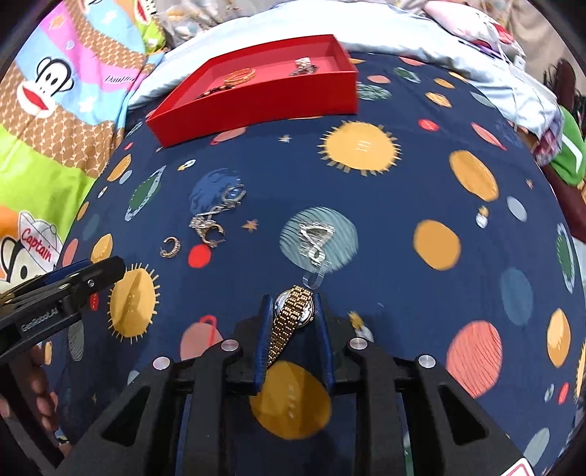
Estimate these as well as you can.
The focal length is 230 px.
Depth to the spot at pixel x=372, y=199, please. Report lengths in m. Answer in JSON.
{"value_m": 0.152}
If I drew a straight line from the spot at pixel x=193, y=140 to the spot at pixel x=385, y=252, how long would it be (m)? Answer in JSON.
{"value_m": 0.242}
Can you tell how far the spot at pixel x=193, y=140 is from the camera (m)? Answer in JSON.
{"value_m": 0.232}
